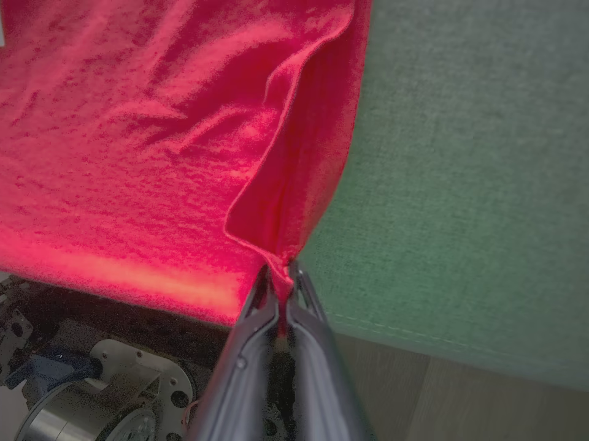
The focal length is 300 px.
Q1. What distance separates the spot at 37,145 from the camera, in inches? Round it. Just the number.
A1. 7

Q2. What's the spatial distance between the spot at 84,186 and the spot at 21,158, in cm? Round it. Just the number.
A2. 5

